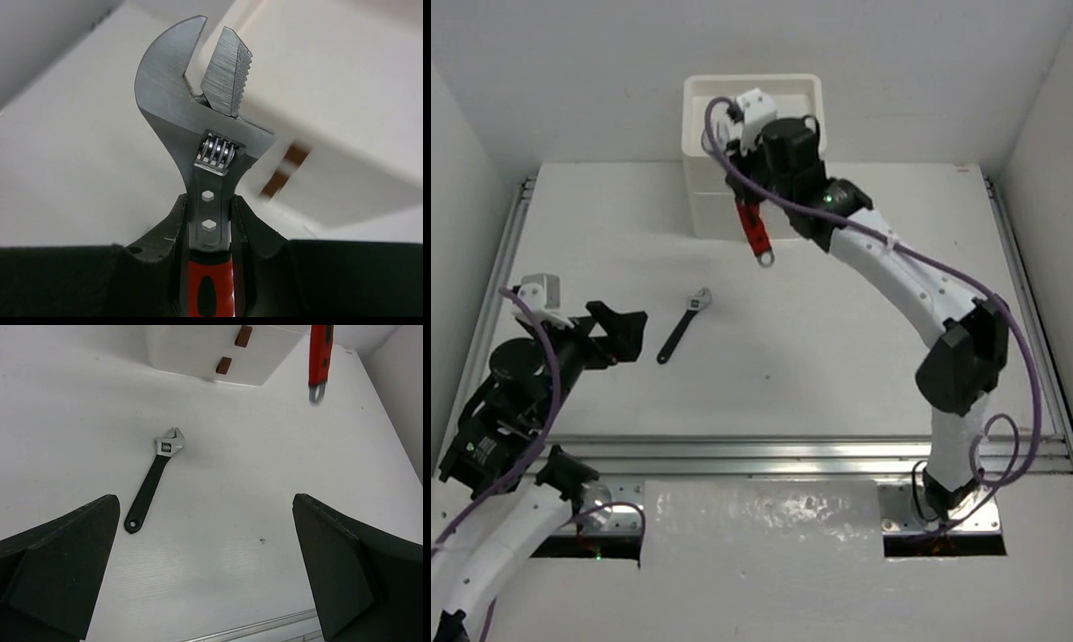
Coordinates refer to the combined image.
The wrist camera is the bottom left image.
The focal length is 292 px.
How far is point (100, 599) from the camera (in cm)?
34.2
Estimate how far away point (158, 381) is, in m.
0.526
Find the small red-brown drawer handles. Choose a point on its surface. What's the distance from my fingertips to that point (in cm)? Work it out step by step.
Where the fingertips would meet: at (205, 500), depth ≈ 14.9 cm
Small red-brown drawer handles: at (242, 336), depth ≈ 49.4 cm
Forward = object depth - fingertip depth = 49.4 - 14.9 = 34.5 cm
Right of the fingertips ≈ 5.1 cm
Down from the fingertips ≈ -24.1 cm
Straight-line distance = sqrt(forward^2 + right^2 + down^2) = sqrt(34.5^2 + 5.1^2 + (-24.1)^2) = 42.4 cm
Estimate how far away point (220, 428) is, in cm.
53.7
